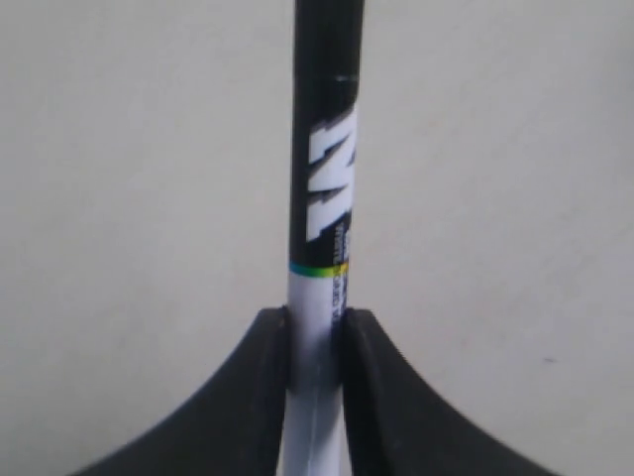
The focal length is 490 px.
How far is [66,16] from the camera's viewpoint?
0.775 feet

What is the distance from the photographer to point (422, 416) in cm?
7.3

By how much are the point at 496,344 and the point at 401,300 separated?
0.135 ft

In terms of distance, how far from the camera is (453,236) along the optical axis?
202mm

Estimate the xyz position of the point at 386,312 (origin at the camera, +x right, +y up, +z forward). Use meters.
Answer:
(0.031, -0.041, 0.209)

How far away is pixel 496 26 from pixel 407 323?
0.13 meters

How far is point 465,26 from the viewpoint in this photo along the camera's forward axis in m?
0.20

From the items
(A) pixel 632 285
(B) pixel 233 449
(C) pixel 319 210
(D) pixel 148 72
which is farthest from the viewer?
(D) pixel 148 72

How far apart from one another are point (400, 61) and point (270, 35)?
0.06m

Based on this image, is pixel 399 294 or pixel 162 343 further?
pixel 162 343

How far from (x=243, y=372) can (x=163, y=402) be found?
0.549 ft

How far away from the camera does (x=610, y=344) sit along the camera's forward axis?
192 millimetres

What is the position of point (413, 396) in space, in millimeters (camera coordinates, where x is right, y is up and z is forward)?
(16, -29, 80)

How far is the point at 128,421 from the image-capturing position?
23.5 cm

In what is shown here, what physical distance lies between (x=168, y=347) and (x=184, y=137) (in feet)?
0.32

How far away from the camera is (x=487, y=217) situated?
0.654 feet

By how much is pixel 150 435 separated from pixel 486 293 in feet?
0.53

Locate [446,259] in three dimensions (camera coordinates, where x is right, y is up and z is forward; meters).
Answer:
(0.055, -0.018, 0.203)

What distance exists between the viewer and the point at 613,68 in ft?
0.61

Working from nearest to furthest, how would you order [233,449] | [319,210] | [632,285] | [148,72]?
[233,449] → [319,210] → [632,285] → [148,72]

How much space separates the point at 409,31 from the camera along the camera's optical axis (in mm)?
202

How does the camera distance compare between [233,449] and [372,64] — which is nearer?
[233,449]

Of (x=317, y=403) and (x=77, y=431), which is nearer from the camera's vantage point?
(x=317, y=403)
